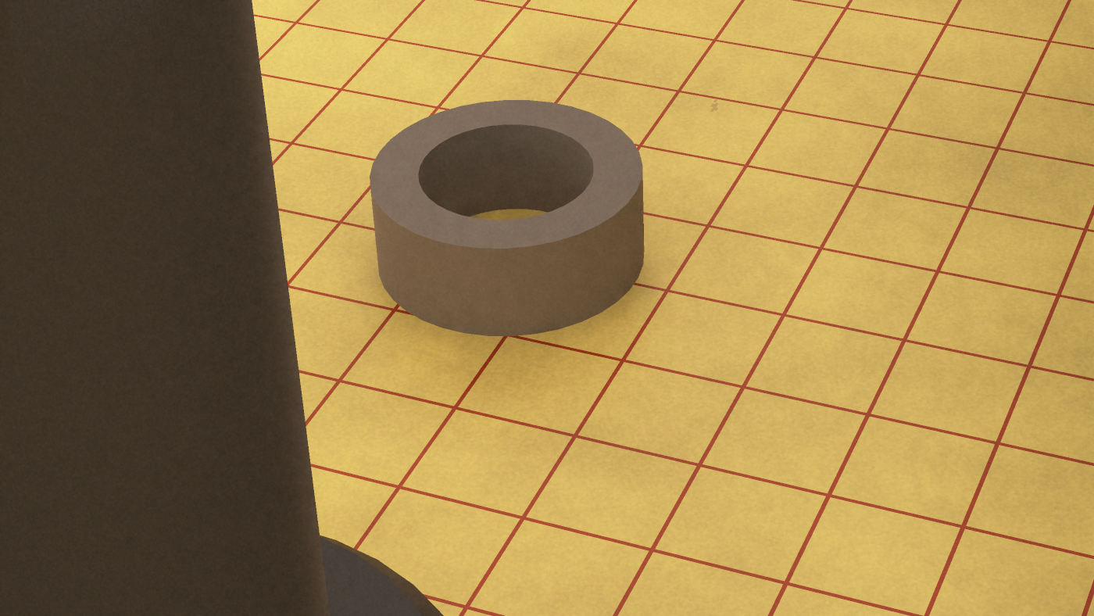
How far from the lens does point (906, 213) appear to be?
449 mm

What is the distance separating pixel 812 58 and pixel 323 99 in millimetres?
103

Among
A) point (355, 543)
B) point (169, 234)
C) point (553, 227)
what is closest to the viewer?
point (169, 234)

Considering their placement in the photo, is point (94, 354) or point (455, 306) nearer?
point (94, 354)

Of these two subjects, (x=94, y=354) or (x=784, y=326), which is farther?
(x=784, y=326)

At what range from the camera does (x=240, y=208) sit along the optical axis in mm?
244

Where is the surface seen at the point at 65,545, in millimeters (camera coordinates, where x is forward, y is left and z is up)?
(252, 51, -25)

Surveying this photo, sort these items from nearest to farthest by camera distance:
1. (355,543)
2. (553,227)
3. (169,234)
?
1. (169,234)
2. (355,543)
3. (553,227)

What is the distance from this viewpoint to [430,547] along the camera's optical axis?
37.8 centimetres

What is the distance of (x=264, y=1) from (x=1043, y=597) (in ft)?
0.793

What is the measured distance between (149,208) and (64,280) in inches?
0.43

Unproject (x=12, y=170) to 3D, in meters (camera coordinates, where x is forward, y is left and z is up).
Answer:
(0.224, 0.051, 0.013)

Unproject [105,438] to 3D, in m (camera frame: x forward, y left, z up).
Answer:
(0.245, 0.045, -0.013)

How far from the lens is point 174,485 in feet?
0.828

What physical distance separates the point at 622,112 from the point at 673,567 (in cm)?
13.7

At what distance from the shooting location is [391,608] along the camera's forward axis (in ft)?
1.038

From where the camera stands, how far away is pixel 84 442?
0.800ft

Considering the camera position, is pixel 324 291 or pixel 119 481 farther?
pixel 324 291

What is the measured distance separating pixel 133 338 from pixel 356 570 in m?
0.090

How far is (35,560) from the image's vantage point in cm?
25.3

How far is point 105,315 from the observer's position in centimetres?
23.7

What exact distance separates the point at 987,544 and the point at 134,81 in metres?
0.193

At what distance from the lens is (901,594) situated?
36.5 centimetres
